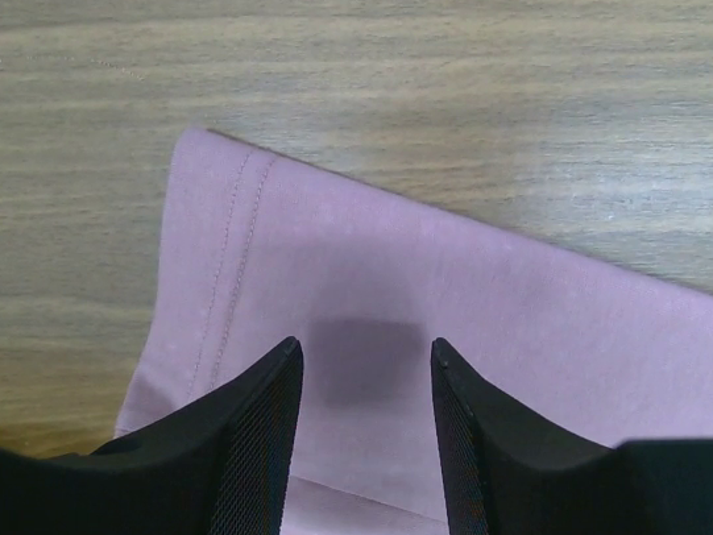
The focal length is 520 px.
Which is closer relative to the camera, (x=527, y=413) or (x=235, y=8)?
(x=527, y=413)

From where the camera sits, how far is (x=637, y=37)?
144 millimetres

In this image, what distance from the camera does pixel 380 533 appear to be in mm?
176

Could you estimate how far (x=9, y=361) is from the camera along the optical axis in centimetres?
17.9

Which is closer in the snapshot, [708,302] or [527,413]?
[527,413]

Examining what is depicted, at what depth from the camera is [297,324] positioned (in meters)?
0.167

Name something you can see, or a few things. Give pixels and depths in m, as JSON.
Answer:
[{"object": "flat cloth", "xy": [514, 319], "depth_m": 0.160}]

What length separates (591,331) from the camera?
0.516 feet

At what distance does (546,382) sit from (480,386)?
71 millimetres

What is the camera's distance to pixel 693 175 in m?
0.148

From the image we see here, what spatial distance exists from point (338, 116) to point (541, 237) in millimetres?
71

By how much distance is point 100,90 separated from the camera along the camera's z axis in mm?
161

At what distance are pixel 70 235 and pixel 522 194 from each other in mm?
143

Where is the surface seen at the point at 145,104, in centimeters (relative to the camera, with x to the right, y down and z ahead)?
(-6.4, -4.9, 16.1)

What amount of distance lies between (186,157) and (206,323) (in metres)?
0.053

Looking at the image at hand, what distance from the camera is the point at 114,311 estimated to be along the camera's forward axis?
0.172 m

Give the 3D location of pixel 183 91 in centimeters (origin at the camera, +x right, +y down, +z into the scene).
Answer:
(-5.2, -5.3, 15.9)

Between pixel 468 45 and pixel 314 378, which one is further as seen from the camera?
pixel 314 378
